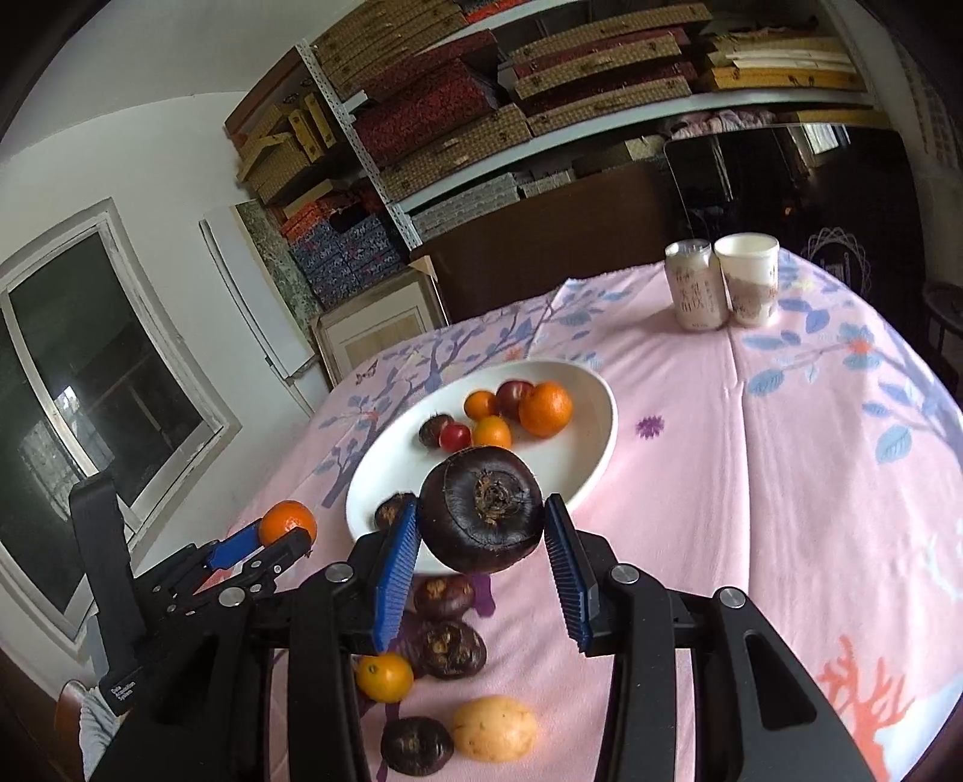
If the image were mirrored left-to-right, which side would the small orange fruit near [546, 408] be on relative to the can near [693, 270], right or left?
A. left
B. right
B. right
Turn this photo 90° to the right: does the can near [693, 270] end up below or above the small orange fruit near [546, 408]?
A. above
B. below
B. below
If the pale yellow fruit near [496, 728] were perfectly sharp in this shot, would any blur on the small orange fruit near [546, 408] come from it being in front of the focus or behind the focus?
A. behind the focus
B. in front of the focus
A. behind the focus
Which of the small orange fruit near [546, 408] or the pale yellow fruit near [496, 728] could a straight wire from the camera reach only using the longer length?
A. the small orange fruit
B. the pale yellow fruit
A. the small orange fruit
